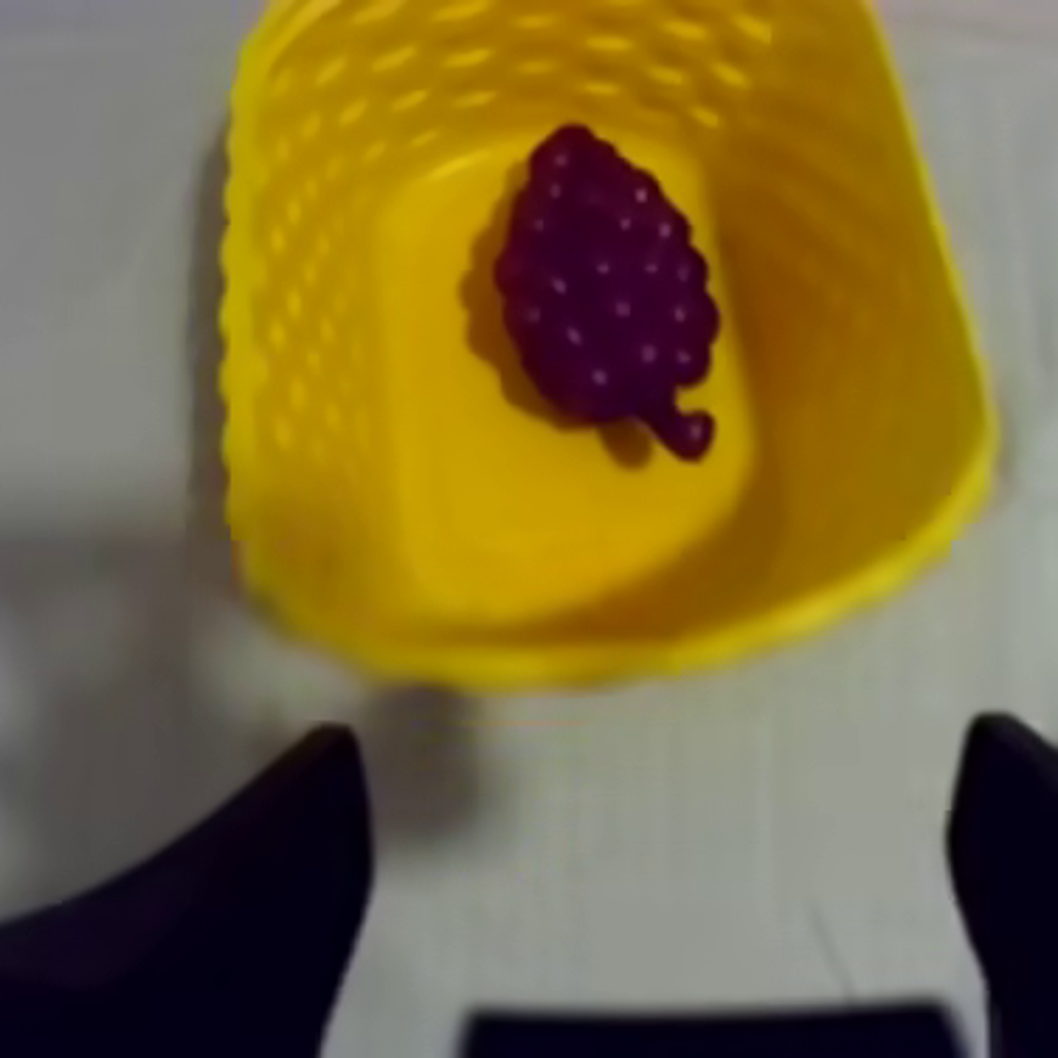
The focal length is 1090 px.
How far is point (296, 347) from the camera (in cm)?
30.4
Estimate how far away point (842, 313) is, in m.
0.33
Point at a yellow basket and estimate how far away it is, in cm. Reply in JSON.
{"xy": [873, 257], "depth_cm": 31.0}
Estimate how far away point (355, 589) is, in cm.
30.1
